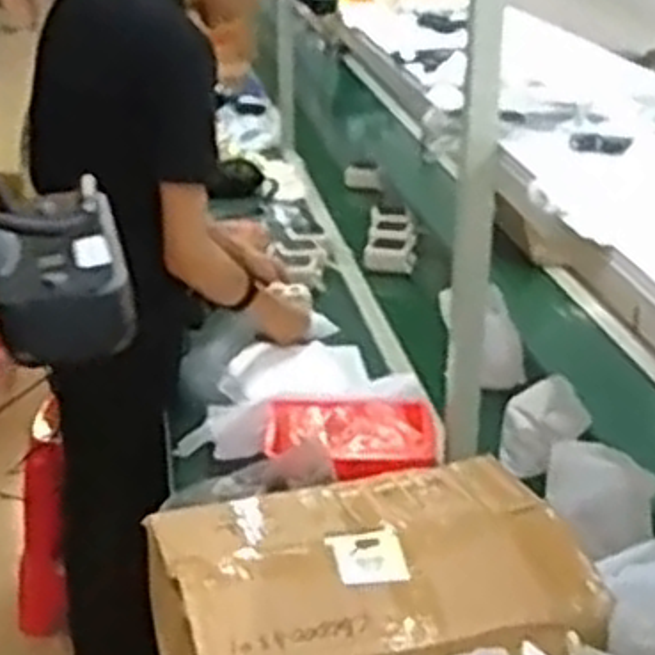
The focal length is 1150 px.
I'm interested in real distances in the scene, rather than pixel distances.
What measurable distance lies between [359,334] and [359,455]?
513 millimetres

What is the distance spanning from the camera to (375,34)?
2355 millimetres

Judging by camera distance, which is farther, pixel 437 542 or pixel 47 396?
pixel 47 396

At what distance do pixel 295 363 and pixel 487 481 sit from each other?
62.9 cm

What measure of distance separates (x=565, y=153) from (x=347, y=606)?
25.02 inches

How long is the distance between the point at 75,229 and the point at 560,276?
6.525 ft

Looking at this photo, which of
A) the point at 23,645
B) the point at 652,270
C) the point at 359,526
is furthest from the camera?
the point at 23,645

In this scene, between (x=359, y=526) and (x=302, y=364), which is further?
(x=302, y=364)

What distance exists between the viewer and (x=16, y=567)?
7.553 ft

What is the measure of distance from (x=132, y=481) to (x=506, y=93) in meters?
1.104

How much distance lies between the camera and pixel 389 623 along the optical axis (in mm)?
1088

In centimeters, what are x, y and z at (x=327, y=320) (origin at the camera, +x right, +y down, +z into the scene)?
(0.0, -1.2, 204.5)

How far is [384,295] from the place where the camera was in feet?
7.604

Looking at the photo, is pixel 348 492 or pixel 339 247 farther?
pixel 339 247

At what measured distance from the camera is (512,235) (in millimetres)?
2370

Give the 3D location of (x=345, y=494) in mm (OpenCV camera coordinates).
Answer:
(20, 188, 1287)

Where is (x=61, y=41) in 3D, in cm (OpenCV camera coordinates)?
(-36.7, -39.3, 162.2)

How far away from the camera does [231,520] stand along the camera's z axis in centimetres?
127.6

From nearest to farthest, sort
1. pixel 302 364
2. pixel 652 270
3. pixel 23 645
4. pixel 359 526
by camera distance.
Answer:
pixel 652 270
pixel 359 526
pixel 302 364
pixel 23 645

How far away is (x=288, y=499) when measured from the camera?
129.7 centimetres

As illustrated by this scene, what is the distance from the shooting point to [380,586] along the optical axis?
1128 mm

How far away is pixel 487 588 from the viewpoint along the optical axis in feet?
3.718

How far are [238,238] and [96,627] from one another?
80.1 cm
